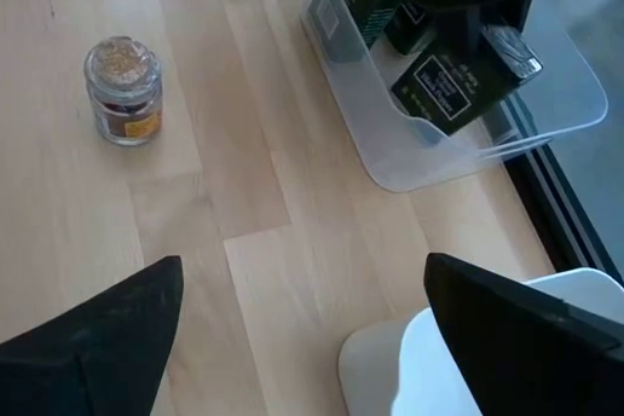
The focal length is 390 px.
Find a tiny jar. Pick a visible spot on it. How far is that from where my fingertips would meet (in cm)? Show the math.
Where the fingertips would meet: pixel (300, 278), depth ≈ 10.9 cm
Tiny jar: pixel (122, 68), depth ≈ 19.9 cm
Ahead = object depth − fingertip depth = 19.9 − 10.9 = 9.0 cm
Right of the fingertips ≈ -8.2 cm
Down from the fingertips ≈ -9.2 cm
Distance = √(ahead² + right² + down²) = √(9.0² + (-8.2)² + (-9.2)²) = 15.3 cm
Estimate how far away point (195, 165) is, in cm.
25.5
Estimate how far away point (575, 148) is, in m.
1.630
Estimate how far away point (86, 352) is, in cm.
6.0
